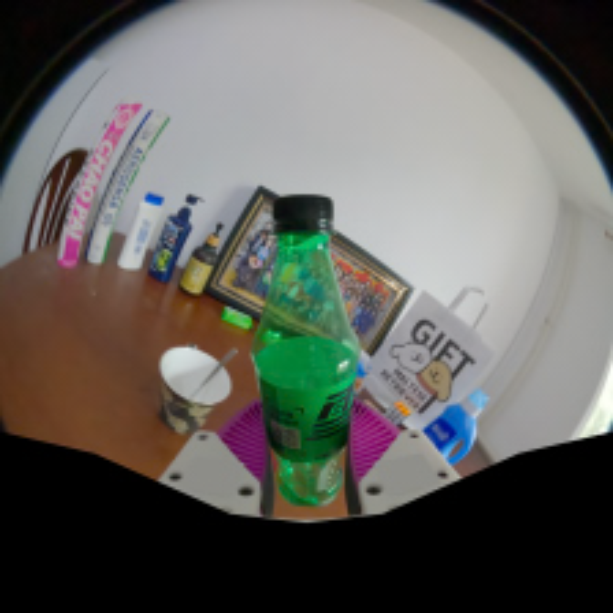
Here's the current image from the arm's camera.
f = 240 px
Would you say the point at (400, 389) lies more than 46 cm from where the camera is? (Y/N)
Y

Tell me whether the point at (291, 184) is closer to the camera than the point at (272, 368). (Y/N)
N

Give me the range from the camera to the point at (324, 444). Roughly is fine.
roughly 11 cm

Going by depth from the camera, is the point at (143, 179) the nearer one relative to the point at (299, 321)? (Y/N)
N

